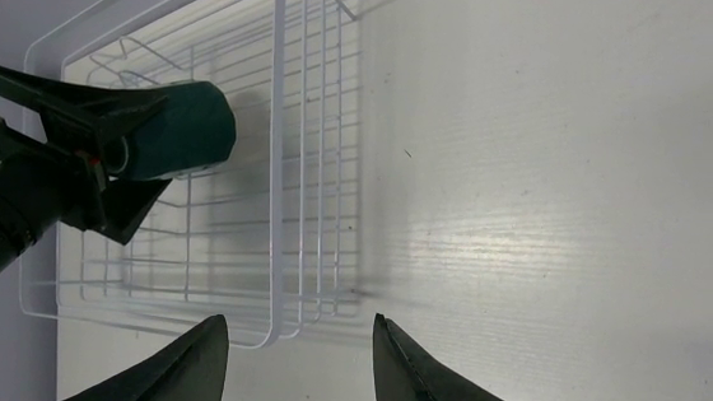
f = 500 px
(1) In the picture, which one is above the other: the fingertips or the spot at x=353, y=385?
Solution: the fingertips
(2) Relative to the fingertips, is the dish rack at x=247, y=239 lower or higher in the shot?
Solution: higher
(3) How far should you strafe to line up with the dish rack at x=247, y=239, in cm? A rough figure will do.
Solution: left: 7 cm
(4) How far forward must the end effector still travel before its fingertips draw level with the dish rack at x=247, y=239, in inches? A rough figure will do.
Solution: 10 in
